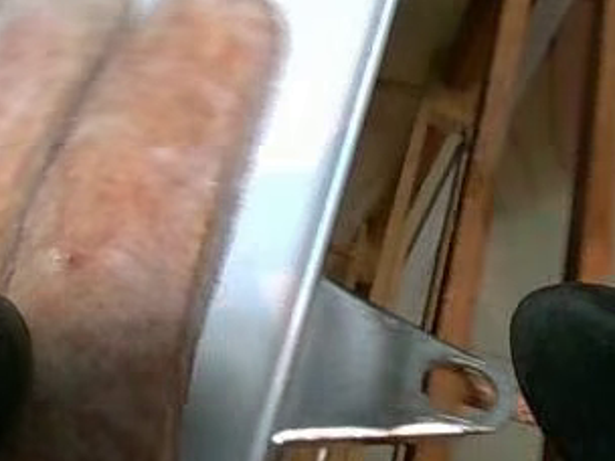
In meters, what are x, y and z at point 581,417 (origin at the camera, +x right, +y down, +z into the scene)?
(0.029, 0.020, 0.091)

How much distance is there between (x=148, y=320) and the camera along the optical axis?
10.5 centimetres

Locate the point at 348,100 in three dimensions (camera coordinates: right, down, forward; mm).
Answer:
(8, -27, 172)

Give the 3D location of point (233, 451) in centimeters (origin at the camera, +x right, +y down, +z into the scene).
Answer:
(-1.1, 3.3, 12.1)

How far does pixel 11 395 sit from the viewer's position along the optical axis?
8.7 centimetres

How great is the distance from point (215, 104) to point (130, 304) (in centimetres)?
3.9

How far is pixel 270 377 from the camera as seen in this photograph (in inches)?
5.17

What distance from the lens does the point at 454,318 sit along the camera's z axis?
19.9 cm

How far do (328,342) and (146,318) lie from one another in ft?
0.161

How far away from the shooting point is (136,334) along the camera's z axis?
0.341 ft

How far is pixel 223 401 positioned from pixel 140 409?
1.06 inches

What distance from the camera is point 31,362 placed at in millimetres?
92

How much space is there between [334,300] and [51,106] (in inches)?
2.38

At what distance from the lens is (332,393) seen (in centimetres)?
14.6

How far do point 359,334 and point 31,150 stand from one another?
0.222 feet

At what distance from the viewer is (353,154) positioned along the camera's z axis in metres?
0.164

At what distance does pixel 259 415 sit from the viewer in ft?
0.416

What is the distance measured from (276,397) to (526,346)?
0.043 m
